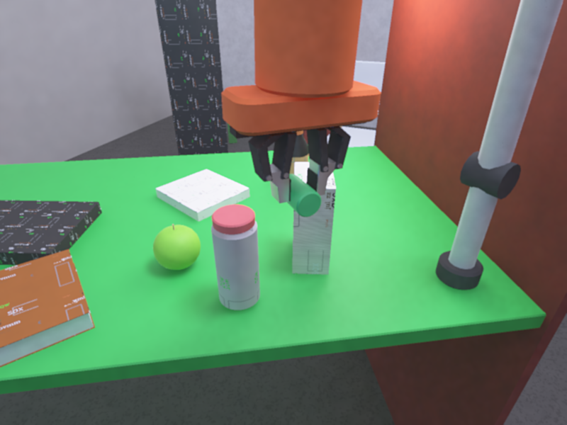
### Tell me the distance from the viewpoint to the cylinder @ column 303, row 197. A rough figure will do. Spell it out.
Thirty centimetres.

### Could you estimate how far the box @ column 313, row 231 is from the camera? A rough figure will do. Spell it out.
Fifty-seven centimetres.

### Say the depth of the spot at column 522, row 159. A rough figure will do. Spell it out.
Fifty-seven centimetres.

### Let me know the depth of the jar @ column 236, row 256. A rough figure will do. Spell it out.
Forty-nine centimetres.

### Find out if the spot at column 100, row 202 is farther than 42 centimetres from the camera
Yes.

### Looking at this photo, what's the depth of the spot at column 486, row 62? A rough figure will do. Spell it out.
Sixty-three centimetres.

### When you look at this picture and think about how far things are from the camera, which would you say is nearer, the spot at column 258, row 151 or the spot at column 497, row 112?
The spot at column 258, row 151.

